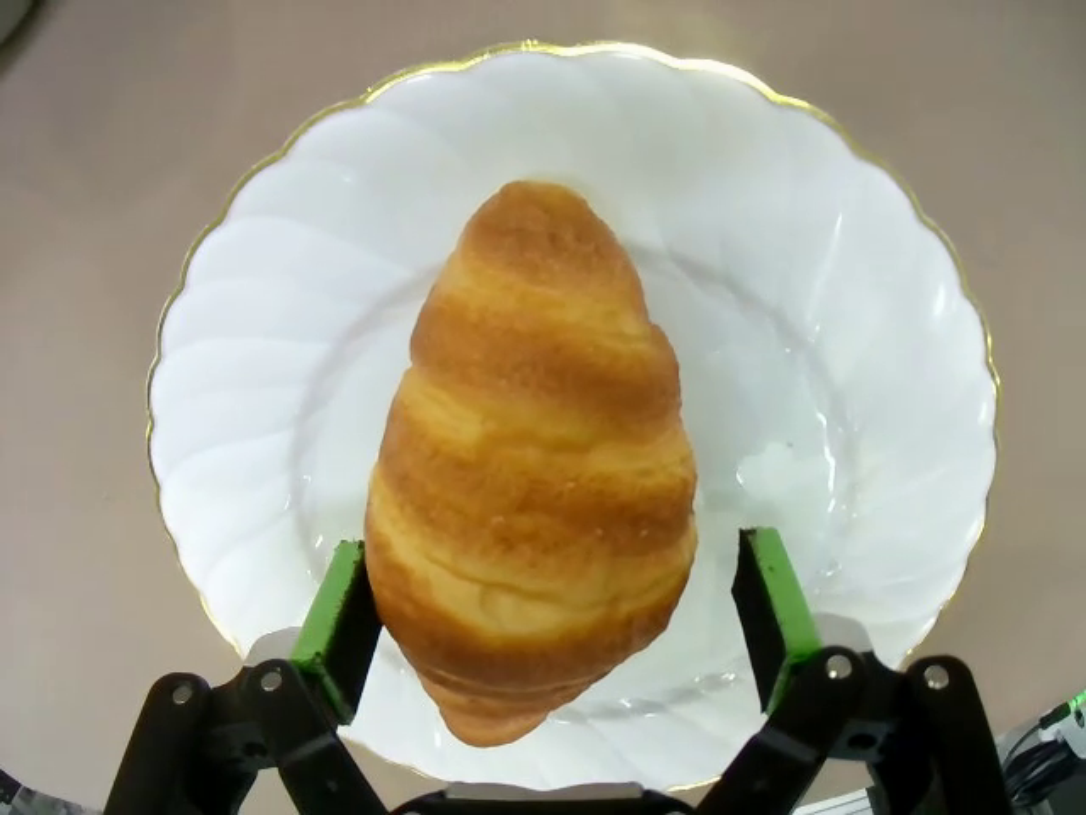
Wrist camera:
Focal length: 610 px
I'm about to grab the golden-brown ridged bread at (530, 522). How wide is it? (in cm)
Just about 5.9 cm.
